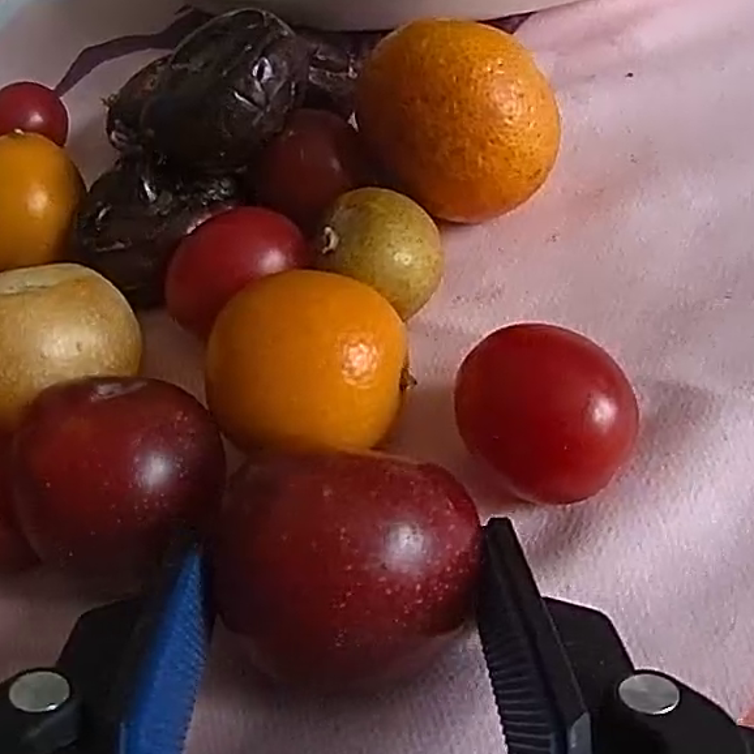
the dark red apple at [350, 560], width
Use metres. 0.036 metres
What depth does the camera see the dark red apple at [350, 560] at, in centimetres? 10.1 centimetres
